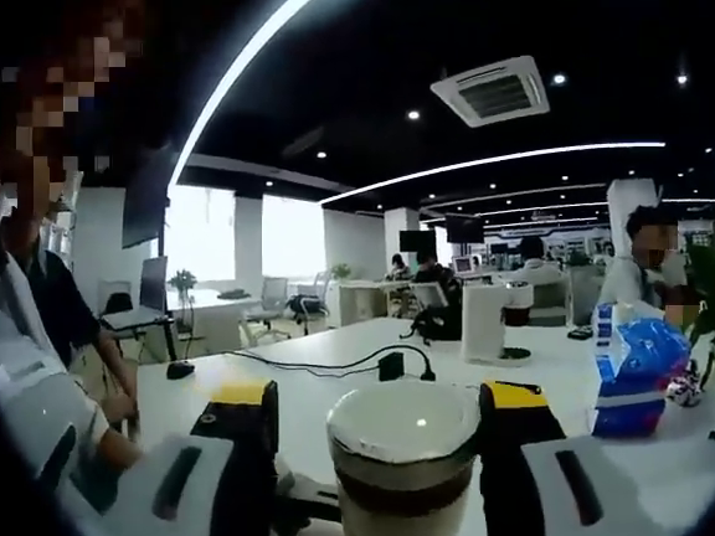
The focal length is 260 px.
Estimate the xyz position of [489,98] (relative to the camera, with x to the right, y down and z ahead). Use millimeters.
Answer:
(1286, -1709, 1965)

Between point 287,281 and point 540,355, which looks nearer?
point 540,355

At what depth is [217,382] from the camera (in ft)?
1.842

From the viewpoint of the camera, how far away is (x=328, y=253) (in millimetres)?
5906

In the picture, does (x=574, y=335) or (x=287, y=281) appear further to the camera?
(x=287, y=281)

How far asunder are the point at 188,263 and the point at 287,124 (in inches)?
112.95

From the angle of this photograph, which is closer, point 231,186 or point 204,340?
point 204,340

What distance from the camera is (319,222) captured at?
6.072 meters

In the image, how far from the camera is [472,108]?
7.186 feet

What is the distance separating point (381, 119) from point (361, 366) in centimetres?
334.0

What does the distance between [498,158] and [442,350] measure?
12.534ft

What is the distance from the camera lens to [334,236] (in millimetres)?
6027

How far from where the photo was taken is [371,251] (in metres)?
6.486

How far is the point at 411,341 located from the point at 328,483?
70.5 cm

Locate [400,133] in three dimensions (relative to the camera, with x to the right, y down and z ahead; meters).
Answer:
(0.601, -1.977, 3.439)

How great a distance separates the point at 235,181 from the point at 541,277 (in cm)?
526.9

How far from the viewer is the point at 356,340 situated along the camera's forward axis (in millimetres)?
989

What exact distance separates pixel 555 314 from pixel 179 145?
5.015m

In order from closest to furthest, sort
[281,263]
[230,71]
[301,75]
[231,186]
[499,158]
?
[230,71], [301,75], [499,158], [231,186], [281,263]

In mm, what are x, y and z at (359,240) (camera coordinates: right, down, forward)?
(45, -680, 6346)

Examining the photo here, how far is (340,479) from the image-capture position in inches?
2.95

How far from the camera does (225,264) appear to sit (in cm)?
450.4

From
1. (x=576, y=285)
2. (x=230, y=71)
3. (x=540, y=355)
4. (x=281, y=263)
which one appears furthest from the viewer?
(x=281, y=263)
